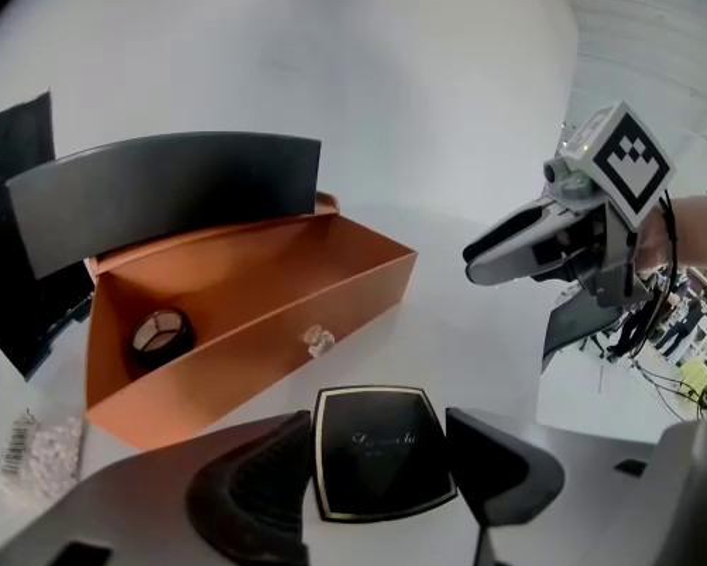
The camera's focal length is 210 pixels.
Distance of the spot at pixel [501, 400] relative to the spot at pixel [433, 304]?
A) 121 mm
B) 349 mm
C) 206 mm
A

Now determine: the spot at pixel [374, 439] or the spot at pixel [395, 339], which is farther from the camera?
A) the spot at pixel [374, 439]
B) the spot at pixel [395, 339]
B

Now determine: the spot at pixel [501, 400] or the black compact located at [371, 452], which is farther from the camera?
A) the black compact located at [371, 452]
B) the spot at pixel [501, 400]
B

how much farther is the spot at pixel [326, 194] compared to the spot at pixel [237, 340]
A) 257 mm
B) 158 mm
B

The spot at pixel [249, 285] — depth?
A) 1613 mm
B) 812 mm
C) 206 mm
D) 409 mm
C

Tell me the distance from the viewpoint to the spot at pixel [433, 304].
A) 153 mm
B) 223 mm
B

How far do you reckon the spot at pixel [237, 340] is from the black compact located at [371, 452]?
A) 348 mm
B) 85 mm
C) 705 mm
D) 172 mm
B

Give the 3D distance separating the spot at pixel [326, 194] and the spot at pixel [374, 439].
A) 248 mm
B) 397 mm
A

